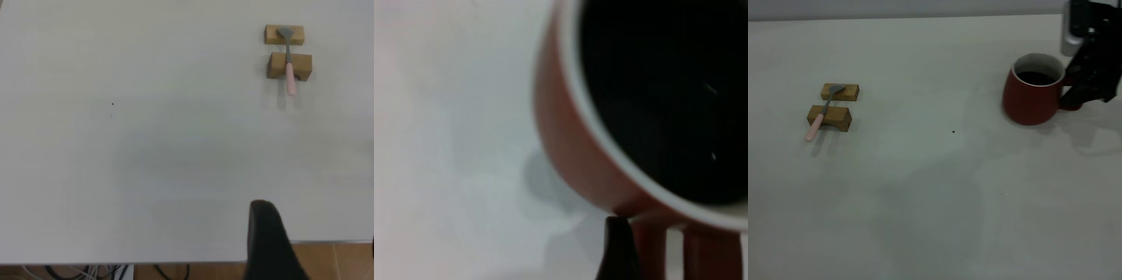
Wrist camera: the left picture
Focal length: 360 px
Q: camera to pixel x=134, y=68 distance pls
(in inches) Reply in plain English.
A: The z-distance from the camera to pixel x=134, y=68 is 23.2 inches.
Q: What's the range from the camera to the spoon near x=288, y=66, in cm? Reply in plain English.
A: The distance from the camera to the spoon near x=288, y=66 is 54.3 centimeters.
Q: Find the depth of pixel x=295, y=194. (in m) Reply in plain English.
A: Pixel x=295, y=194 is at a depth of 0.492 meters.
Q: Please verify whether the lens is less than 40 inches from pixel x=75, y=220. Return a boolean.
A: true
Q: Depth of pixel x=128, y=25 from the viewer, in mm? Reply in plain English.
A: Looking through the camera, pixel x=128, y=25 is about 631 millimeters away.
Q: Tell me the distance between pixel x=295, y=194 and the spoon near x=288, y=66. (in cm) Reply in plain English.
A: The straight-line distance between pixel x=295, y=194 and the spoon near x=288, y=66 is 19.2 centimeters.
